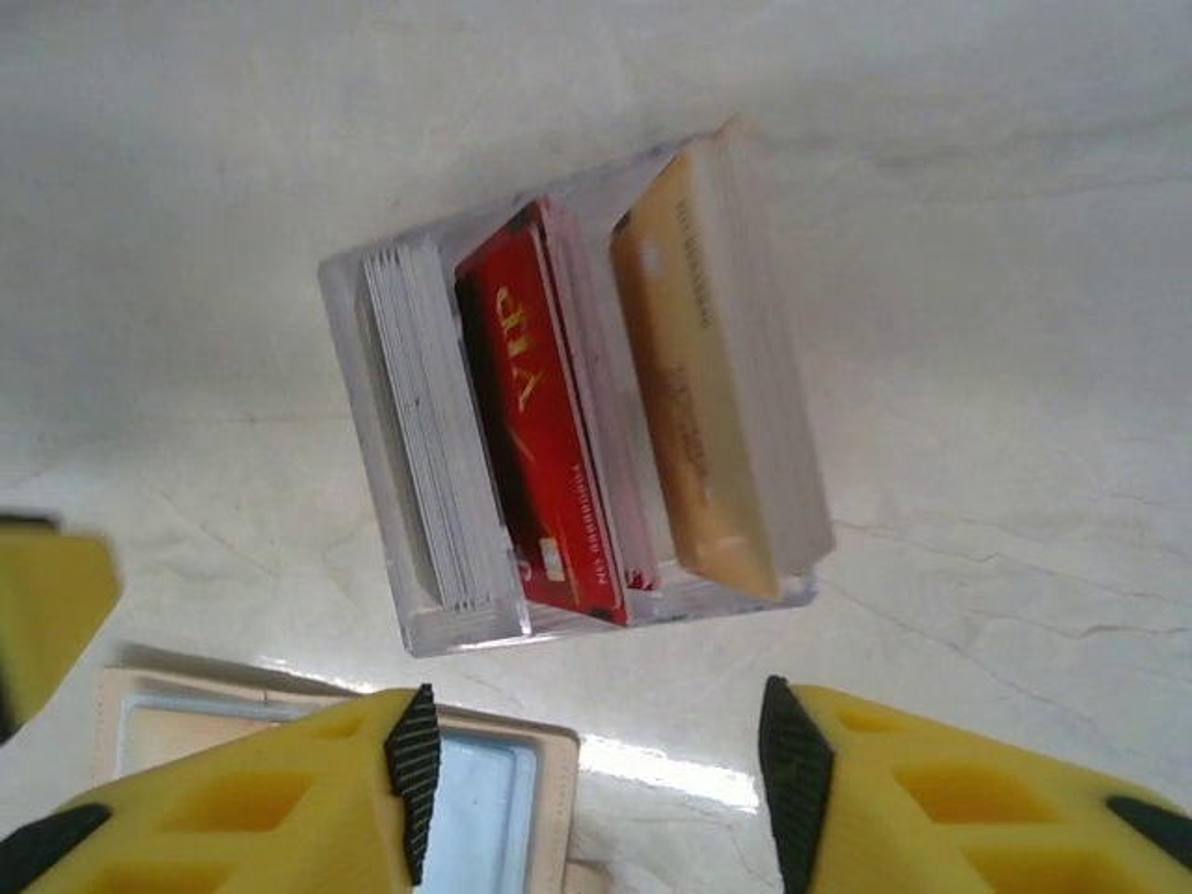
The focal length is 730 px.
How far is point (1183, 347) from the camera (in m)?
0.203
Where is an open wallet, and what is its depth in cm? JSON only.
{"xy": [494, 792], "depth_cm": 22.7}
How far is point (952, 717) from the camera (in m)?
0.215
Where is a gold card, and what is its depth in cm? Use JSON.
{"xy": [699, 399], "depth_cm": 15.3}
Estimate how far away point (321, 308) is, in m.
0.230
